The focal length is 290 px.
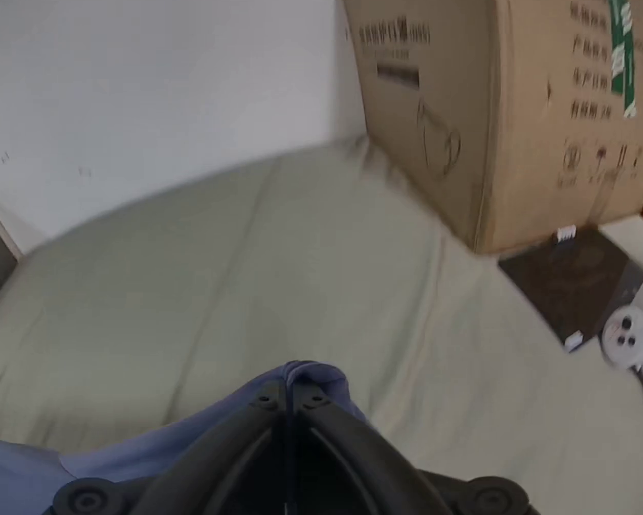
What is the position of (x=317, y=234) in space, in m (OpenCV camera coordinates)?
(-0.006, -0.039, 0.480)

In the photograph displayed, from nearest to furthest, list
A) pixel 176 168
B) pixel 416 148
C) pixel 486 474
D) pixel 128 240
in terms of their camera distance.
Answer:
pixel 486 474 < pixel 416 148 < pixel 128 240 < pixel 176 168

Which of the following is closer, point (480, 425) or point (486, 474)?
point (486, 474)

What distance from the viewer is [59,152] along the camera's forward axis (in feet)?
2.163

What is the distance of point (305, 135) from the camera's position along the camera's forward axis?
2.725 ft

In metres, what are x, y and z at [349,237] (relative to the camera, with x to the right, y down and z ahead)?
(0.045, -0.032, 0.462)

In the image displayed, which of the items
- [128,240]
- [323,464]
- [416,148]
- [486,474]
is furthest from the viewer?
[128,240]

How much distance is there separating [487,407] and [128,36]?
1065 mm

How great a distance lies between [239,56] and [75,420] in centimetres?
88.2

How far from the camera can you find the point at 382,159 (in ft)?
2.214

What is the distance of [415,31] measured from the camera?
350 millimetres

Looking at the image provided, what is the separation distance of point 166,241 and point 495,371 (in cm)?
61.9

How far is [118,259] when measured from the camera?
549mm

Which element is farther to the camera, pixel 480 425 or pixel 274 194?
pixel 274 194

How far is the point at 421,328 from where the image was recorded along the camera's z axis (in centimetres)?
31.4

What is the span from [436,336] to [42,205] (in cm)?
129.7

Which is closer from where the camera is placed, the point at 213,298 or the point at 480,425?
the point at 480,425

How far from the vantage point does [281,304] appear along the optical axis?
1.229 feet

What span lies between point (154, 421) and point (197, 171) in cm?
76.3

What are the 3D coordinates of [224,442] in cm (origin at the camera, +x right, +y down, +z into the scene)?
(-2.5, 5.0, 6.5)

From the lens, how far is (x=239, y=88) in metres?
0.707

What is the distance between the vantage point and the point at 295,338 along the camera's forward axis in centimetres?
33.0

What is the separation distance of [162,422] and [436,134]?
55.4 centimetres
